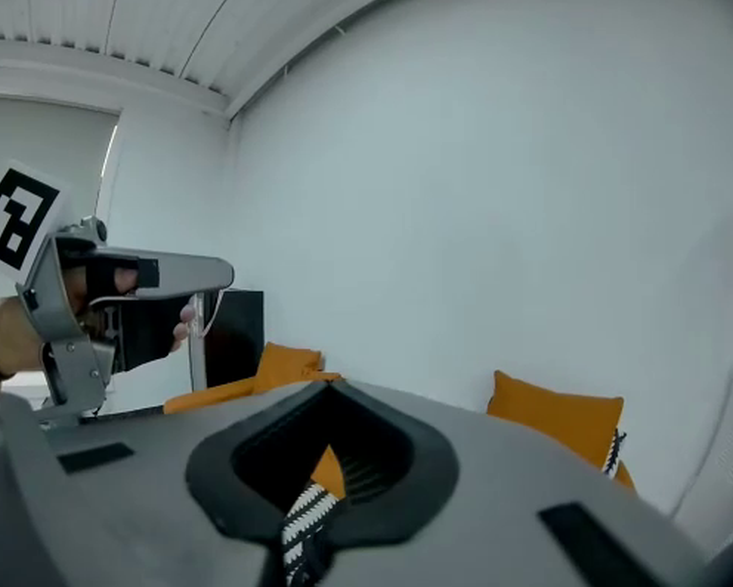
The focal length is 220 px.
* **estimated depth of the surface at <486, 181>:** 633 mm
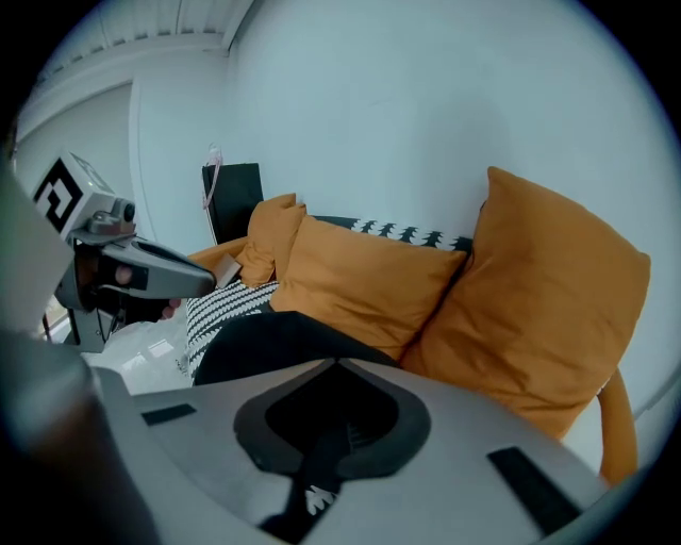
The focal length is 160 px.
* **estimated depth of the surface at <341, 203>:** 553 mm
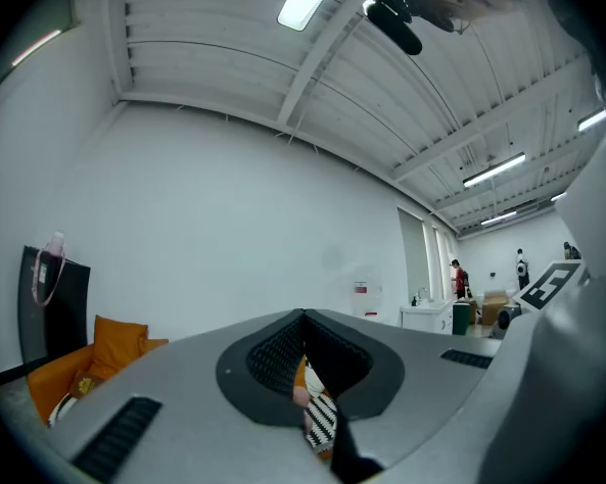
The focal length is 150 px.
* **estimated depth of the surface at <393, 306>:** 1777 mm
